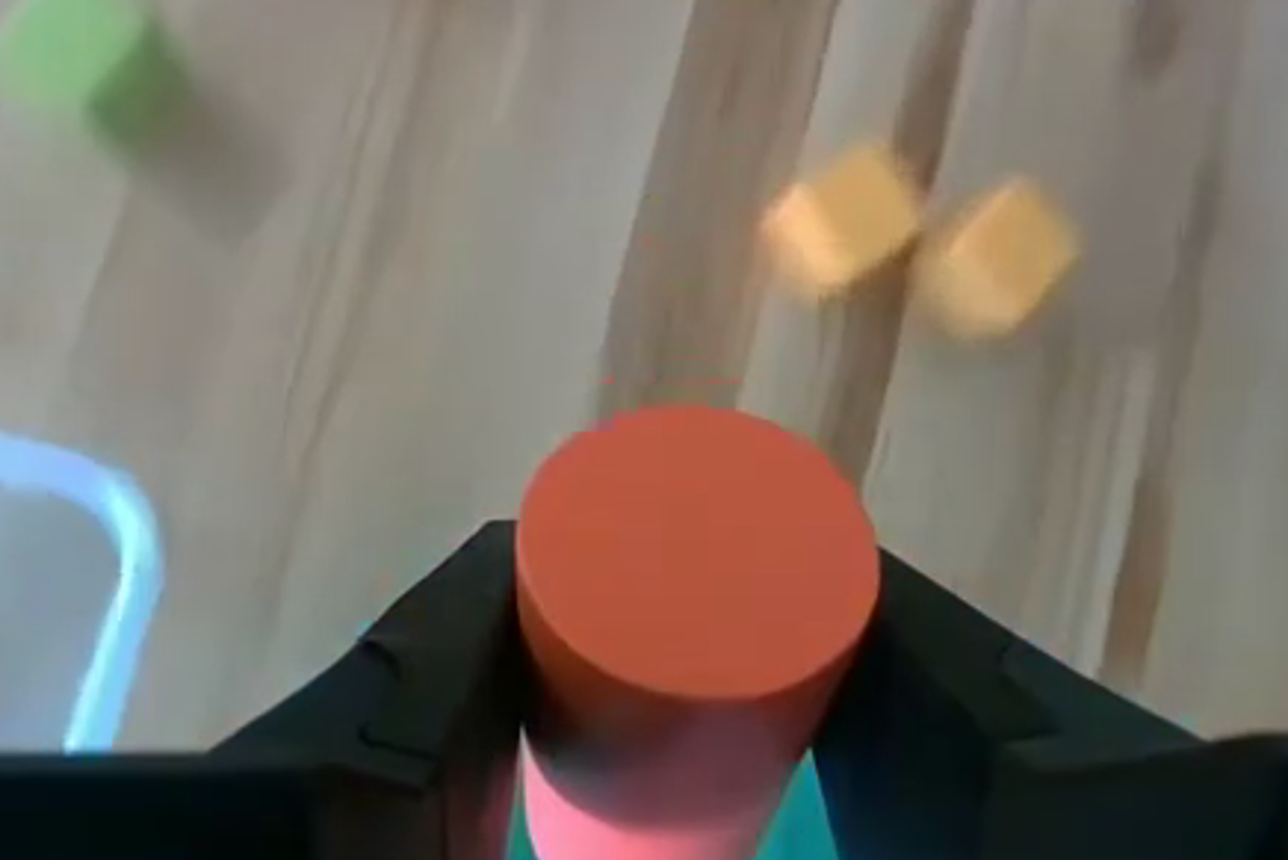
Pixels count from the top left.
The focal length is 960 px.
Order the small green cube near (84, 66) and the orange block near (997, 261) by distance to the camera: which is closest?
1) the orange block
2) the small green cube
2) the small green cube
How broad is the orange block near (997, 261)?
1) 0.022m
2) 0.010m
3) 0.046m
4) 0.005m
3) 0.046m
